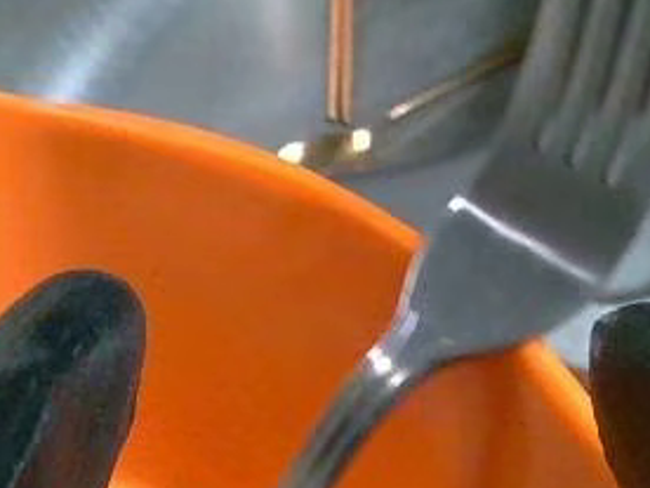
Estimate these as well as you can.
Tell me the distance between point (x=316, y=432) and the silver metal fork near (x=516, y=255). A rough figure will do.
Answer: About 4 centimeters.
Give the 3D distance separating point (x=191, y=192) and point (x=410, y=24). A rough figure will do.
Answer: About 44 centimeters.
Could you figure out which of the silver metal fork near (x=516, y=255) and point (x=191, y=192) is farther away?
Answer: Point (x=191, y=192).
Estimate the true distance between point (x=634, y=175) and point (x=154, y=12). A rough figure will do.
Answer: About 50 centimeters.
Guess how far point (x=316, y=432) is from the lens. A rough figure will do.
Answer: About 13 centimeters.
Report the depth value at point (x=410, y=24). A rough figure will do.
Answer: About 58 centimeters.
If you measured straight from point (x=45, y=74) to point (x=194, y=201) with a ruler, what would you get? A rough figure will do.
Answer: About 41 centimeters.
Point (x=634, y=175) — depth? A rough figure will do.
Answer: About 14 centimeters.
